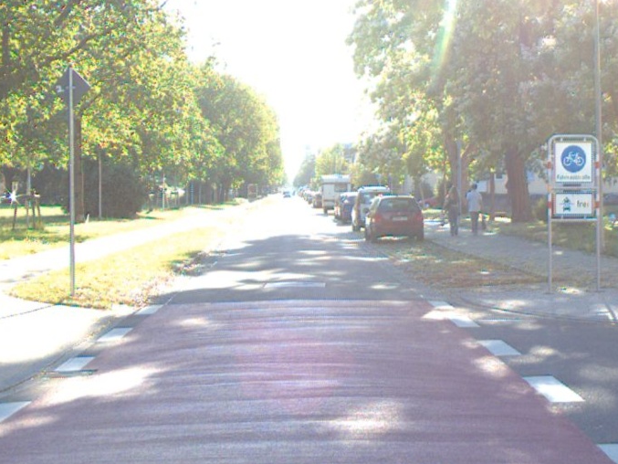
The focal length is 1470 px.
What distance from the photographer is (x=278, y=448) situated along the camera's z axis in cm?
888

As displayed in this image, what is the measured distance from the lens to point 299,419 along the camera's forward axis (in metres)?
9.85

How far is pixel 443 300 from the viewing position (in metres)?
20.9

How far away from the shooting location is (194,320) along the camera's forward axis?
18.4 m

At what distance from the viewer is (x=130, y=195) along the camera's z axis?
74273mm

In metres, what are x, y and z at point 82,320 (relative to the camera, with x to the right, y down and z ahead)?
(-2.84, 1.05, 18.69)

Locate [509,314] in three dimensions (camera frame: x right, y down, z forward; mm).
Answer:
(2497, 981, 18326)

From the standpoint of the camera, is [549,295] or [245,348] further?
[549,295]

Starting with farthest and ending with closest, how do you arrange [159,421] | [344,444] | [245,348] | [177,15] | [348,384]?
[177,15] > [245,348] > [348,384] > [159,421] > [344,444]

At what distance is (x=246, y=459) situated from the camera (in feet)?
27.4

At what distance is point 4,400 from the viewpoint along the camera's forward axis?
1165 centimetres

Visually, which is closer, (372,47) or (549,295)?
(549,295)

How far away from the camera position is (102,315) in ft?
63.5

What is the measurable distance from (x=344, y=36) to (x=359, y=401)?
67.9 metres

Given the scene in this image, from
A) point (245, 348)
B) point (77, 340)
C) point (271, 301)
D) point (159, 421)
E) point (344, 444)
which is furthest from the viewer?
point (271, 301)

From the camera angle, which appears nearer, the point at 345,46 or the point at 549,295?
the point at 549,295

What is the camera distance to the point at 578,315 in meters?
18.1

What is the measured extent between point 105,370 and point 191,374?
1066 millimetres

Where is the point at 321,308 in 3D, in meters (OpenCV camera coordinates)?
(0.17, 0.95, 19.20)

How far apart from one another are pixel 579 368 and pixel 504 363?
2.60 feet

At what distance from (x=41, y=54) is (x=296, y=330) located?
73.5 ft

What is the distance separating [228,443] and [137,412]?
5.26ft

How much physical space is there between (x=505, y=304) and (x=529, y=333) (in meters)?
4.57
